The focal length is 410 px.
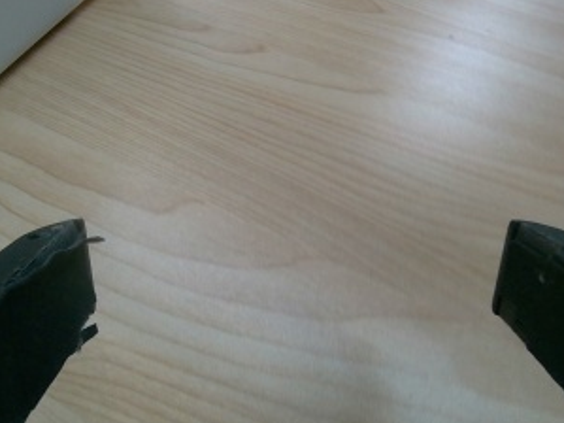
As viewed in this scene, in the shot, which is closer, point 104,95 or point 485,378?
point 485,378

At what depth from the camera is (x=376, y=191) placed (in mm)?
174

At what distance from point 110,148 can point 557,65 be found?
230 millimetres

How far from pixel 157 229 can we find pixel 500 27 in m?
0.218

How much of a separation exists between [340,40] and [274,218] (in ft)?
0.377

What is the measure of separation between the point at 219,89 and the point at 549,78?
0.553 ft

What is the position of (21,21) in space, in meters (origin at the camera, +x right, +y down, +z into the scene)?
(-0.125, -0.091, 0.188)

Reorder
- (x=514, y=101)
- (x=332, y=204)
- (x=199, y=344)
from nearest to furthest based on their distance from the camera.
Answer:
(x=199, y=344) < (x=332, y=204) < (x=514, y=101)

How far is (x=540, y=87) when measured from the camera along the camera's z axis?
21.2 centimetres

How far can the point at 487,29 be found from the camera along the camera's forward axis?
233 mm

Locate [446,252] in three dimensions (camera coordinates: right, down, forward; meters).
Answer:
(0.063, 0.016, 0.162)

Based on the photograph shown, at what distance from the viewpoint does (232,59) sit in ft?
0.681

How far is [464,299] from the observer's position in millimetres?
153

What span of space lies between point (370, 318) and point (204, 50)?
0.505 feet

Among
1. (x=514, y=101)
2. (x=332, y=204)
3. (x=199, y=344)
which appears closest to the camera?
(x=199, y=344)

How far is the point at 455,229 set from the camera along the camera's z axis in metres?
0.167

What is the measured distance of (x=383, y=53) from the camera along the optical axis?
21.7 centimetres

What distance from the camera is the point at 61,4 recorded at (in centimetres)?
20.7

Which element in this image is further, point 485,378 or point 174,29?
point 174,29

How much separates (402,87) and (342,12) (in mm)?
64

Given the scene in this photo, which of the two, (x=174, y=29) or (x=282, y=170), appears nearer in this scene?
(x=282, y=170)

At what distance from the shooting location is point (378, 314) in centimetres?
14.8

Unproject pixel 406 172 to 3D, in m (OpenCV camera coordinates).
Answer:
(0.053, -0.017, 0.179)
